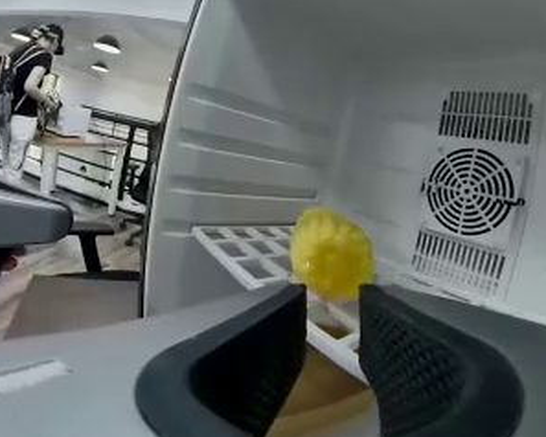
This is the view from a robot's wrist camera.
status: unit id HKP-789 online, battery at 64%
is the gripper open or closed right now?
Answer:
it's open, with a gap between the two fingers.
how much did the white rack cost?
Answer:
can't tell that from a photo
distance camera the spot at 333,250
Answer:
14.4 cm
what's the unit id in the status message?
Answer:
it's HKP-789
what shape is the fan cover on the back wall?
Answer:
it's round, with rings and spokes.
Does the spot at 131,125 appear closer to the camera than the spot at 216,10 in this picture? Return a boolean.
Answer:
false
